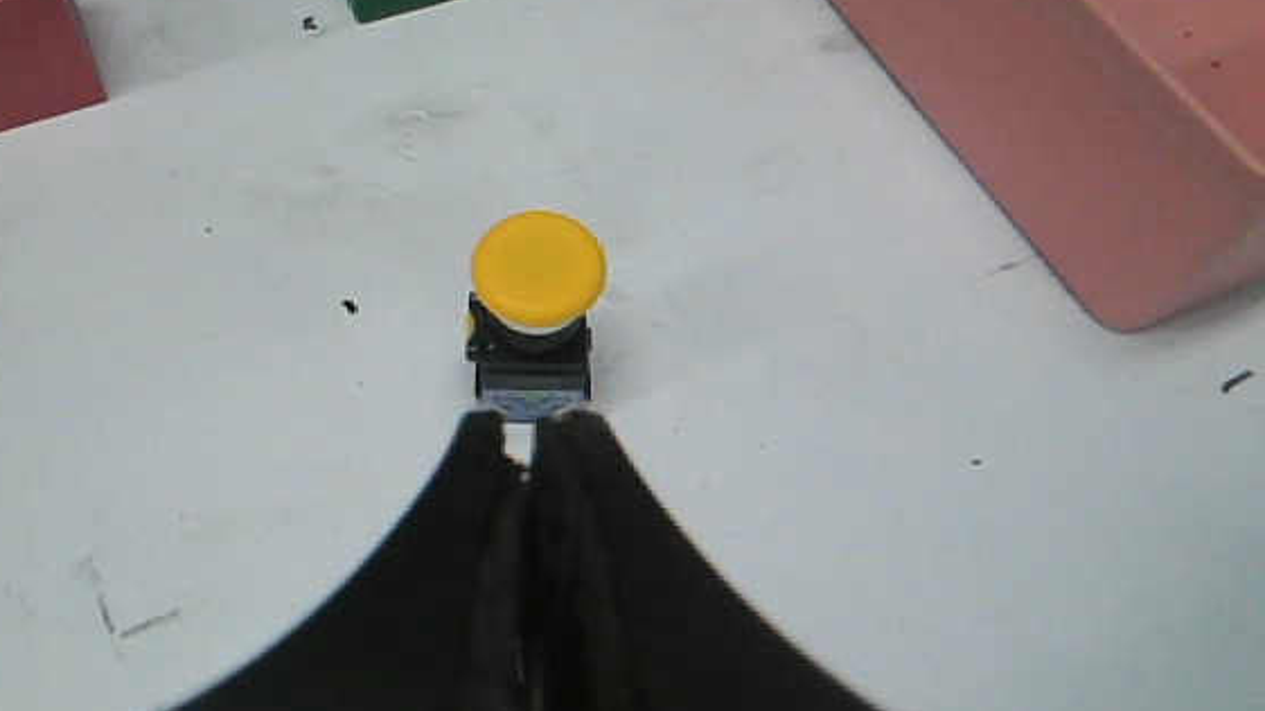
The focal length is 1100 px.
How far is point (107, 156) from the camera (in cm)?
41.7
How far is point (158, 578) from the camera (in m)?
0.329
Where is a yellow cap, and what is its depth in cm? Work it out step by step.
Pixel: (540, 267)
Edges: (472, 270), (605, 270)
Apparent size = 605 − 472 = 133 px
True size ≈ 3.7 cm
Depth = focal length × true size / apparent size = 1100 × 3.7 / 133 = 30.6 cm
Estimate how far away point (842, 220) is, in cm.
41.2
